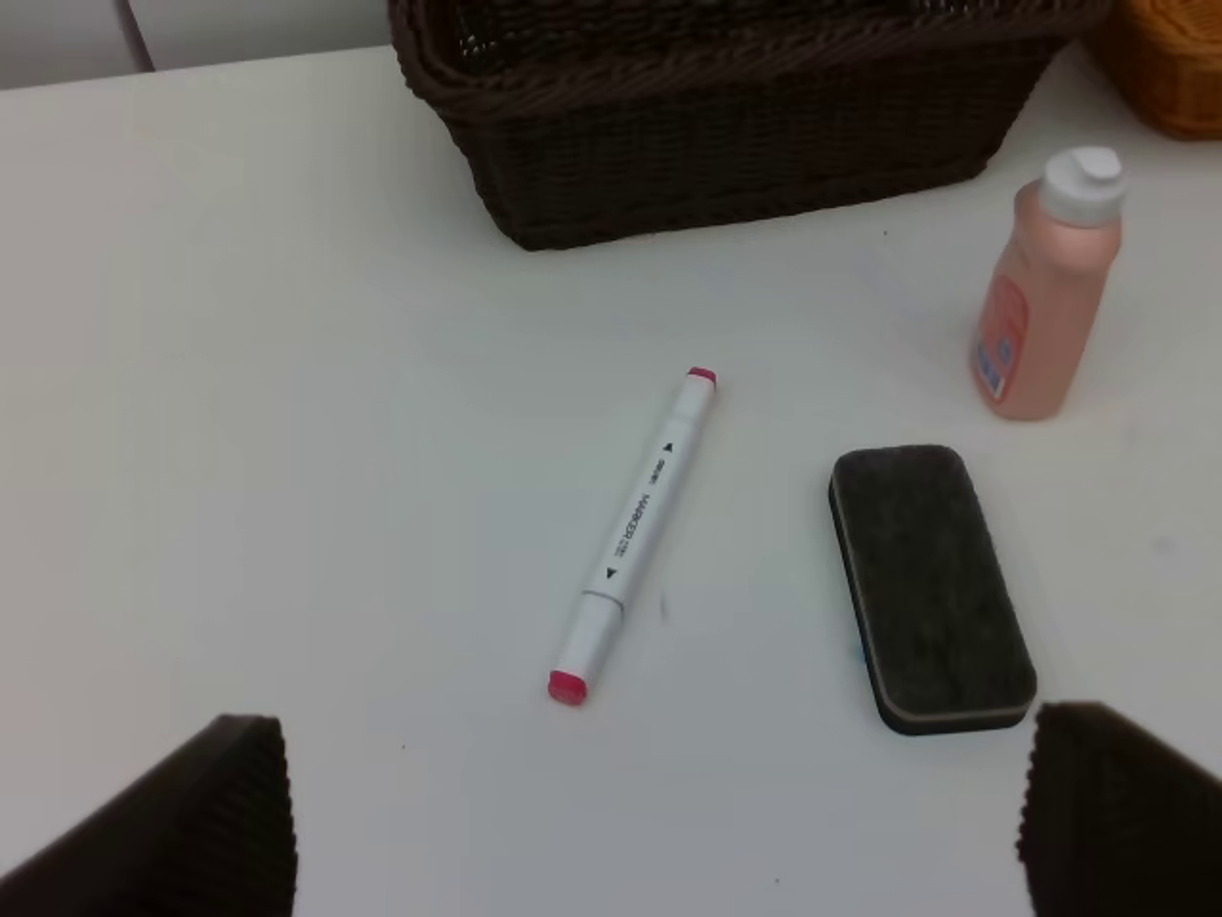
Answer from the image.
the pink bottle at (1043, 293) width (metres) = 0.040
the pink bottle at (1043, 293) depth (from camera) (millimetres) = 431
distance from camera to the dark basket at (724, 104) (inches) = 19.4
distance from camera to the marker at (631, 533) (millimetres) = 451
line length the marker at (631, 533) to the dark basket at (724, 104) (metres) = 0.188
